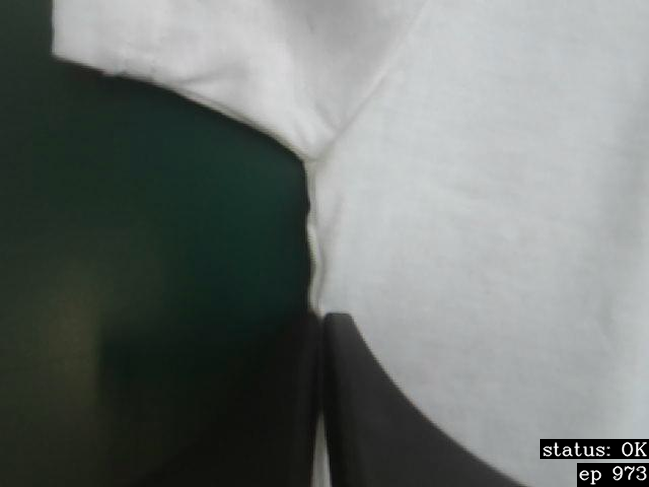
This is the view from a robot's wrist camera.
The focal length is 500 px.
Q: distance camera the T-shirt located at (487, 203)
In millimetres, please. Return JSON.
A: {"value_mm": 127}
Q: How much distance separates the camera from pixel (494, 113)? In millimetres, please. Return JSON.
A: {"value_mm": 127}
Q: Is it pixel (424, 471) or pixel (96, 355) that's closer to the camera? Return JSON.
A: {"value": "pixel (424, 471)"}
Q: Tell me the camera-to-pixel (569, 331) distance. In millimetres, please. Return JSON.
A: {"value_mm": 129}
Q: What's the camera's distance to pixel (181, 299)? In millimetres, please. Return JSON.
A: {"value_mm": 118}
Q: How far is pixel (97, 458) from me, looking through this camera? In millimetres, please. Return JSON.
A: {"value_mm": 118}
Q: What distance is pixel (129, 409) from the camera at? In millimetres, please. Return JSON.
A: {"value_mm": 118}
